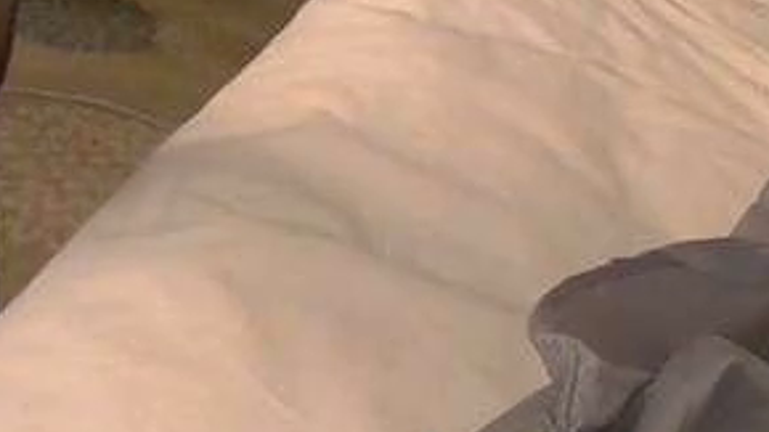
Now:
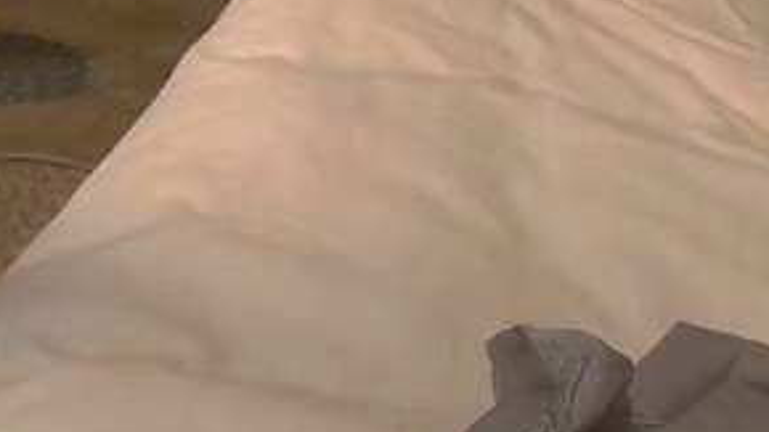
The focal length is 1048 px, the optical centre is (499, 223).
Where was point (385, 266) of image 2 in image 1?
[507, 194]
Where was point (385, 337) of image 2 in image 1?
[509, 250]
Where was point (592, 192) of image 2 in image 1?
[689, 169]
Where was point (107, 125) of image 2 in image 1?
[170, 85]
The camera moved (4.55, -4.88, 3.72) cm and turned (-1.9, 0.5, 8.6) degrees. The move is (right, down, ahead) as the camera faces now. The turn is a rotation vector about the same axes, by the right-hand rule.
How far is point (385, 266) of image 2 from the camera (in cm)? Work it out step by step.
In image 1: (507, 194)
Lens distortion: small
Without the rotation = (507, 194) rotated by (1.9, -0.5, -8.6) degrees = (491, 159)
Shift in y = 159 - 266 = -107 px
Pixels from centre = 159 - 223 = -64 px
Depth = (focal length * move down - pixels from centre * move ahead) / shift = (1048 * (-4.88) - (-64) * 3.72) / (-107) = (-5114.24 - (-238.08)) / (-107) = -4876.16 / (-107) = 45.6 cm
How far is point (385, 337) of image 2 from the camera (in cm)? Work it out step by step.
In image 1: (509, 250)
Lens distortion: small
Without the rotation = (509, 250) rotated by (1.9, -0.5, -8.6) degrees = (501, 214)
Shift in y = 214 - 337 = -123 px
Pixels from centre = 214 - 223 = -9 px
Depth = (focal length * move down - pixels from centre * move ahead) / shift = (1048 * (-4.88) - (-9) * 3.72) / (-123) = (-5114.24 - (-33.48)) / (-123) = -5080.76 / (-123) = 41.3 cm
